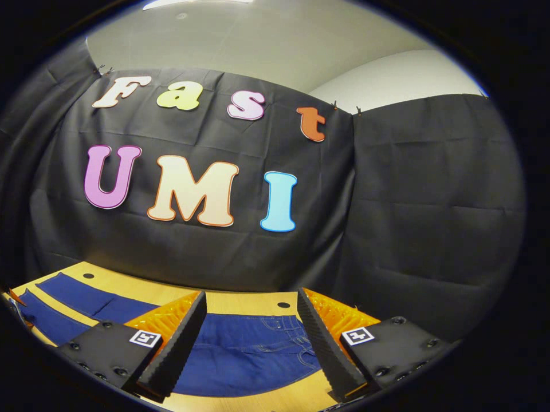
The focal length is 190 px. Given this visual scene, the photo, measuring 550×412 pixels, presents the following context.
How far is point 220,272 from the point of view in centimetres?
74.2

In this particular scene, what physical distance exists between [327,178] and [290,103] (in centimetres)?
58.3

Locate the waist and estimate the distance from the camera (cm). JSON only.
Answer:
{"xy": [281, 329], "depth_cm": 48.3}

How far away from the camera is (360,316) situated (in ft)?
0.30

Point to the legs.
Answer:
[75, 297]

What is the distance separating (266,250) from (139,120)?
3.096ft

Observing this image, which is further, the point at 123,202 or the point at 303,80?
the point at 303,80

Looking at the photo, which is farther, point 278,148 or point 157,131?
point 278,148

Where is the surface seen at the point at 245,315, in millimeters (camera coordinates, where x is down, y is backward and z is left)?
(460, -559, 97)

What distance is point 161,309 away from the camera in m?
0.09

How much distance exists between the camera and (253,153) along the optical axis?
836 mm

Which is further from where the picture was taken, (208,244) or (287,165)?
(287,165)

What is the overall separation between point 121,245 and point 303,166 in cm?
100.4

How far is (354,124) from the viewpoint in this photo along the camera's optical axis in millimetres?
1223

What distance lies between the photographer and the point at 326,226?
100.9 cm

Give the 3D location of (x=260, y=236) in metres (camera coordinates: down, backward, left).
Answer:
(0.157, -0.810, 0.064)

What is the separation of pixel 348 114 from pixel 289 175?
0.93 metres

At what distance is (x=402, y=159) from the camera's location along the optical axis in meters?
0.87

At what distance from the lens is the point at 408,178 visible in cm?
81.9
